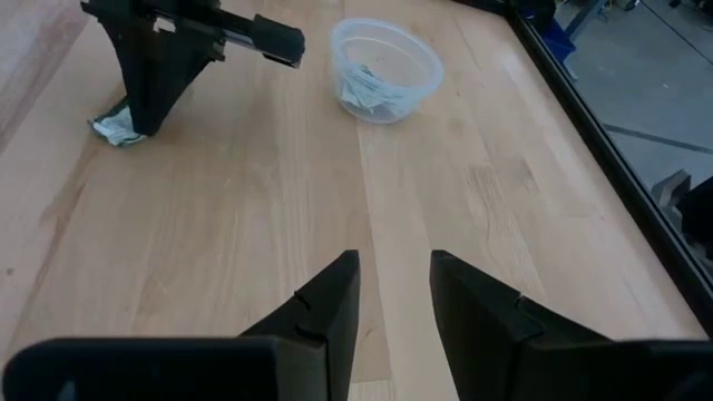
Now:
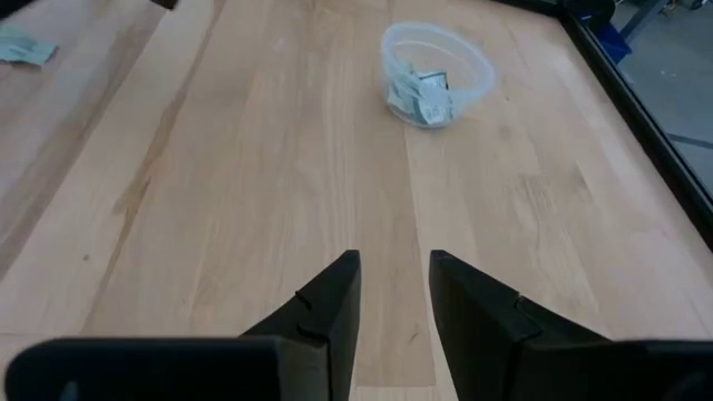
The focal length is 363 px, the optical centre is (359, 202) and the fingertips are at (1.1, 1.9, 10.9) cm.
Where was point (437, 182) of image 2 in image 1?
[390, 177]
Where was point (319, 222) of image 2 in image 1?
[271, 221]
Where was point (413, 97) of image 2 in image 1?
[367, 94]
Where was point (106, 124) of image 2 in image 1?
[30, 126]
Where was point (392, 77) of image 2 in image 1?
[344, 74]
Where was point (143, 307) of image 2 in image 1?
[79, 319]
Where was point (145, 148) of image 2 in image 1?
[77, 152]
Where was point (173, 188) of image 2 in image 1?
[110, 194]
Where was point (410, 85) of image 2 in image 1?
[362, 82]
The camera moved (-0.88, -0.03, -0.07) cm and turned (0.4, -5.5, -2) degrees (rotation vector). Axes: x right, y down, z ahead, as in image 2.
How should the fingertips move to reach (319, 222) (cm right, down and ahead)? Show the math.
Same point in image 1: (271, 221)
Lens distortion: small
With the camera's turn undone = (271, 221) rotated by (-0.4, 5.5, 2) degrees = (306, 221)
Shift in x = 306 − 319 = -13 px
Pixels from centre = 306 − 359 = -53 px
Depth = (focal length × move right − pixels from centre × move ahead) ÷ shift = (363 × (-0.88) − (-53) × (-0.07)) ÷ (-13) = (-319.44 − 3.71) ÷ (-13) = -323.15 ÷ (-13) = 24.9 cm
Right of the camera = (x − centre x) × depth ÷ focal length = (319 − 359) × 24.9 ÷ 363 = -2.7 cm
Down from the camera = (y − centre y) × depth ÷ focal length = (222 − 202) × 24.9 ÷ 363 = 1.4 cm
Offset = (right, down, depth) − fingertips = (-2.7, 1.4, 24.9) − (1.1, 1.9, 10.9) = (-3.8, -0.5, 14.0) cm
Between the fingers? no
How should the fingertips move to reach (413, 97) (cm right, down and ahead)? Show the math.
Same point in image 1: (367, 94)
Lens distortion: small
With the camera's turn undone = (367, 94) rotated by (-0.4, 5.5, 2) degrees = (406, 97)
Shift in x = 406 − 413 = -7 px, too small to triangulate
Depth ≈ 31.3 cm
Right of the camera = (x − centre x) × depth ÷ focal length = (413 − 359) × 31.3 ÷ 363 = 4.7 cm
Down from the camera = (y − centre y) × depth ÷ focal length = (97 − 202) × 31.3 ÷ 363 = -9.1 cm
Offset = (right, down, depth) − fingertips = (4.7, -9.1, 31.3) − (1.1, 1.9, 10.9) = (3.6, -11.0, 20.4) cm
Between the fingers? no
